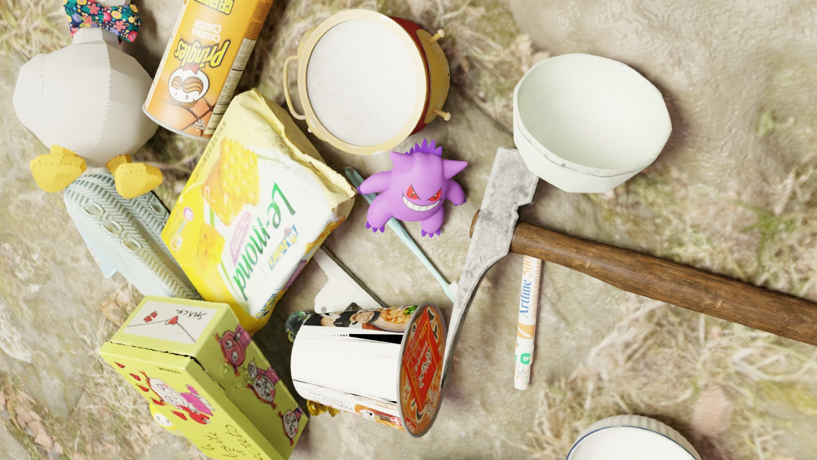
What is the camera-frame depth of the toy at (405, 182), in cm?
53.5
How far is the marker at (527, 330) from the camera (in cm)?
54.8
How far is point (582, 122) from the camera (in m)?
0.425
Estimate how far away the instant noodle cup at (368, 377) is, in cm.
56.9
